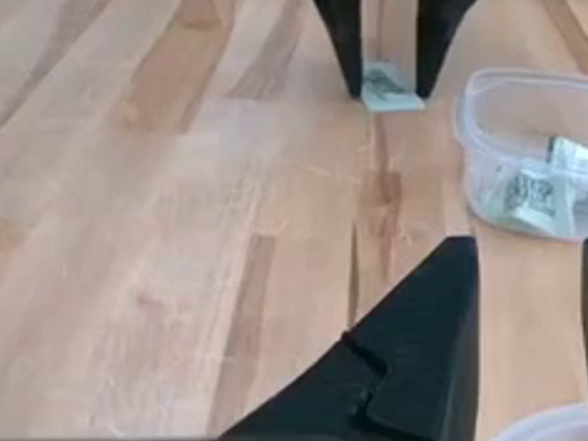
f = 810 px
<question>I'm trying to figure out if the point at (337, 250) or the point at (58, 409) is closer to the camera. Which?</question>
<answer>The point at (58, 409).</answer>
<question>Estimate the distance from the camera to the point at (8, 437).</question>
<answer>27.8 cm.</answer>
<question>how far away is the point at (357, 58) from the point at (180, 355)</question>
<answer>24.0 cm.</answer>
